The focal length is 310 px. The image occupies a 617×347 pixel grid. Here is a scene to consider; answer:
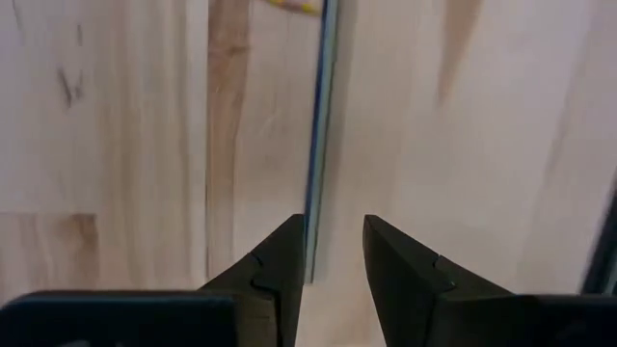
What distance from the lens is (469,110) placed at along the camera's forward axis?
0.157 m

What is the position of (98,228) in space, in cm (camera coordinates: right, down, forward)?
(-9.2, 2.3, 13.5)

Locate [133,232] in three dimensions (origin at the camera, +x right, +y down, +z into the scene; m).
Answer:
(-0.079, 0.025, 0.138)

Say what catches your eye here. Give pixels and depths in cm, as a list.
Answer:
- thin dark grey-brown pencil [318, 136]: 14.5 cm

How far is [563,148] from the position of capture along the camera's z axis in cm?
17.6

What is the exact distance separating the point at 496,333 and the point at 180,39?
0.135 m

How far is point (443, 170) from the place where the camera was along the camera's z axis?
0.539 feet

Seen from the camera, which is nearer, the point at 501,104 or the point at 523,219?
the point at 501,104

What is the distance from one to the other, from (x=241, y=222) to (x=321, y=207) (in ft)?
0.129

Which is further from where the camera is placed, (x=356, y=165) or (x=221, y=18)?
(x=356, y=165)

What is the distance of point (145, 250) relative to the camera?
0.141 metres

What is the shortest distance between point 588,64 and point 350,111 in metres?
0.133

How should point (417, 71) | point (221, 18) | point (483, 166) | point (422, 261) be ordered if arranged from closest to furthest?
point (422, 261) < point (221, 18) < point (417, 71) < point (483, 166)

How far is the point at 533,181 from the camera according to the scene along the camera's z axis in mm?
178

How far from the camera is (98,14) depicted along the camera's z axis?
0.378ft

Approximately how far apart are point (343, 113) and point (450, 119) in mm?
56

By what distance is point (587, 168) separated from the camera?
0.183 metres

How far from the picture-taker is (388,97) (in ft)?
0.482
